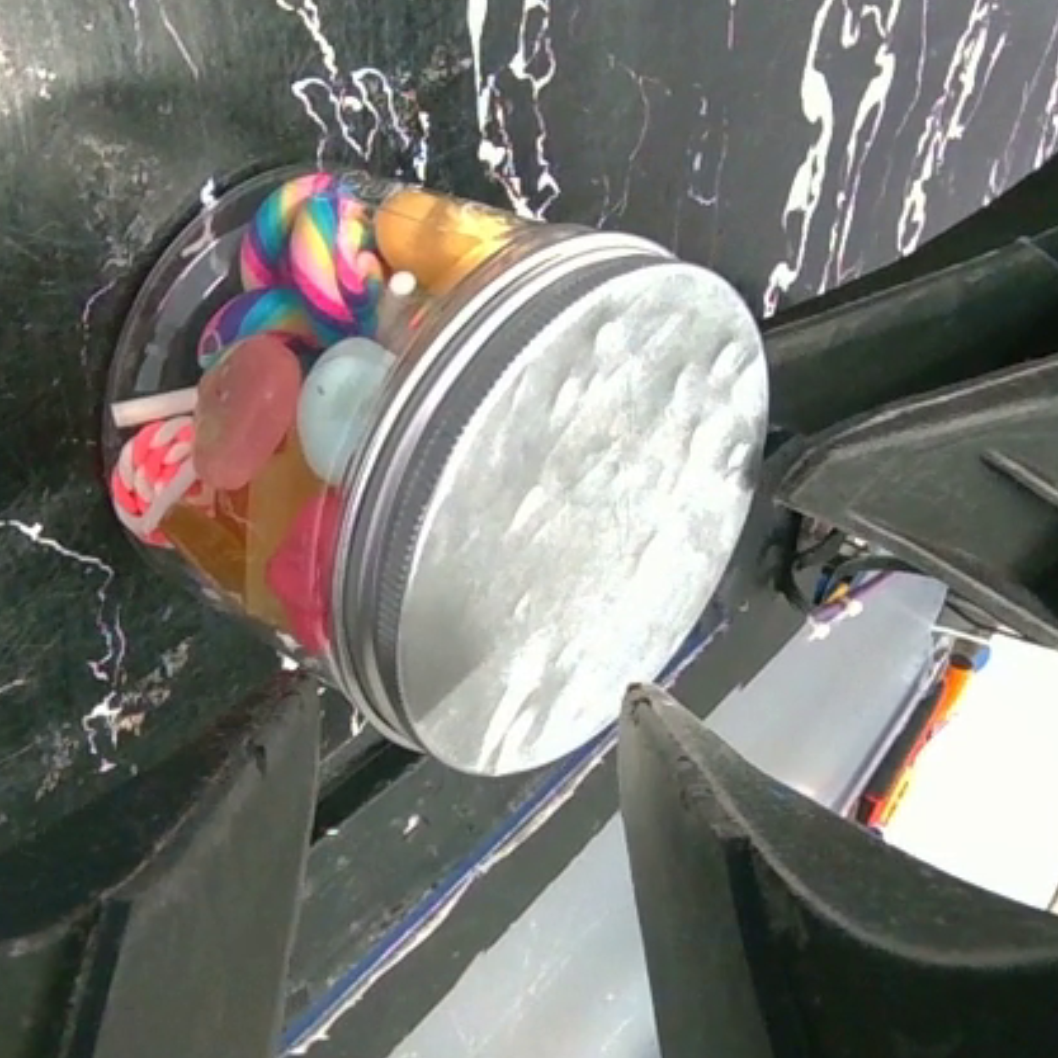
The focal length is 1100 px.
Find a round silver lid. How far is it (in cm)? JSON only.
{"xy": [549, 544], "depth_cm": 15.2}
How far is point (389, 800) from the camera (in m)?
0.301
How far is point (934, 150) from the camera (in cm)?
41.0
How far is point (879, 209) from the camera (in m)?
0.391
